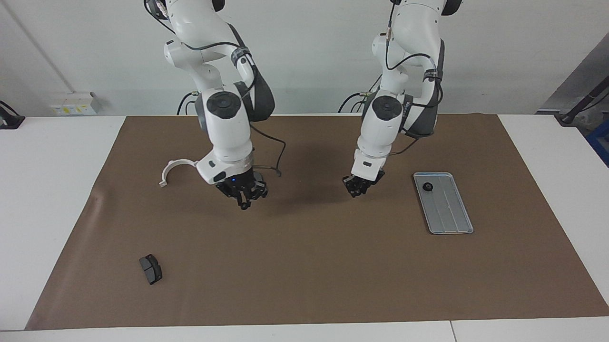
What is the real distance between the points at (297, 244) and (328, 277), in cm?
13.5
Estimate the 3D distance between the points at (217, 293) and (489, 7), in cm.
185.3
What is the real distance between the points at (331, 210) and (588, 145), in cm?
110.9
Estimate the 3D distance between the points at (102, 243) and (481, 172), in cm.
131.6
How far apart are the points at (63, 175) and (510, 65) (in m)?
2.389
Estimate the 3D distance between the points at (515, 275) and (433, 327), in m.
0.316
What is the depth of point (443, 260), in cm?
88.9
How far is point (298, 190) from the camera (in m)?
1.026
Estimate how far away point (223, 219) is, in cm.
95.9
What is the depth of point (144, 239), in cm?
90.9
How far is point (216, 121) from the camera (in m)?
0.646
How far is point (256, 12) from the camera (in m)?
1.496
